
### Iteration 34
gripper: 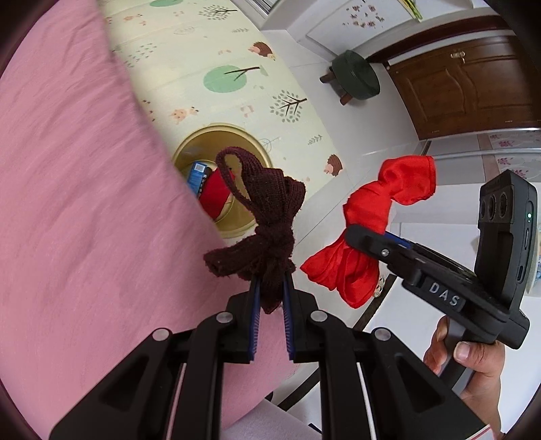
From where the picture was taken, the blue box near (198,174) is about 64 cm away.

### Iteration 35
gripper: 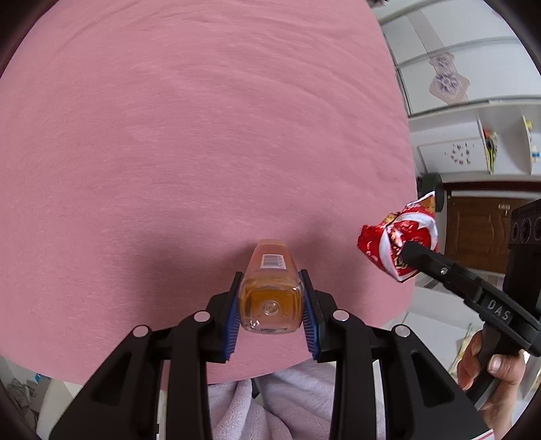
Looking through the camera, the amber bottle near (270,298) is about 9 cm away.
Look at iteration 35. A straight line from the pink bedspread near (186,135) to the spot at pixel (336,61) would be 33 cm long.
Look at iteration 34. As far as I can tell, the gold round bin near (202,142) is 52 cm from the camera.
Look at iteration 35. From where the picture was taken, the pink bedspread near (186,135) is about 19 cm away.
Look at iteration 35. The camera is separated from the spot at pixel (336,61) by 29 cm.
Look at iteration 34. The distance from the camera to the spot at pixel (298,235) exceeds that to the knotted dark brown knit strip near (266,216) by 82 cm.
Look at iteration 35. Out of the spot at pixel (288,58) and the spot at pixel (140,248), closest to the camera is the spot at pixel (140,248).
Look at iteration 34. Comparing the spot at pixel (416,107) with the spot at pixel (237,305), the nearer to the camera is the spot at pixel (237,305).
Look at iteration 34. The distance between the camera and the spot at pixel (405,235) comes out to 123 cm.
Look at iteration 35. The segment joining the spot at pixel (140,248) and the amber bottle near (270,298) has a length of 16 cm.
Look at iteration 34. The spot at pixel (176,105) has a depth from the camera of 63 cm.
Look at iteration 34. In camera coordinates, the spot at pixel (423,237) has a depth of 111 cm.
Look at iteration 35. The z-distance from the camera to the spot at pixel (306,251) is 27 cm.
